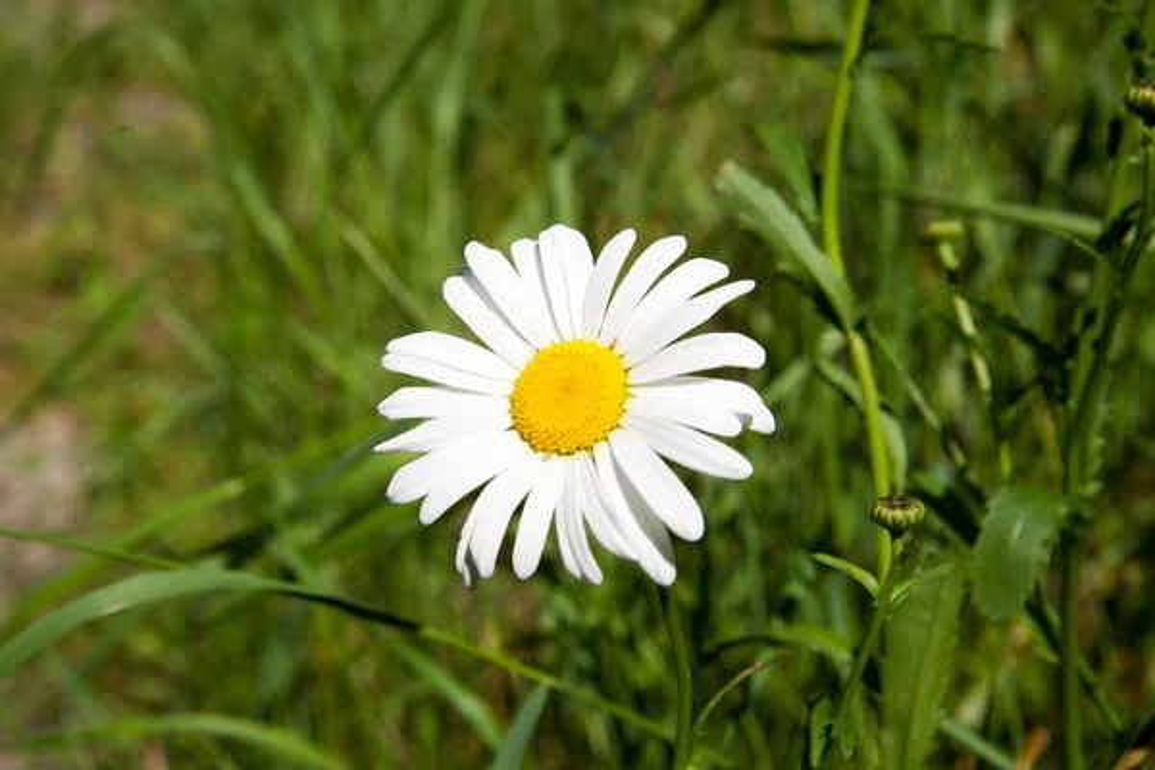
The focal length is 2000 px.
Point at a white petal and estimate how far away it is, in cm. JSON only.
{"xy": [632, 522], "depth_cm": 25.0}
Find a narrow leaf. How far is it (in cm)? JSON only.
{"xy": [786, 235], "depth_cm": 29.2}
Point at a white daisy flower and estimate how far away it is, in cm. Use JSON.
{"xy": [574, 403], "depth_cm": 26.2}
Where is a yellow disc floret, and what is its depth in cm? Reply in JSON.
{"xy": [568, 397], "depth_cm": 26.4}
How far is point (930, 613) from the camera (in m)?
0.26
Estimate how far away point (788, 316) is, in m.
0.40
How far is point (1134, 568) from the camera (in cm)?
40.7
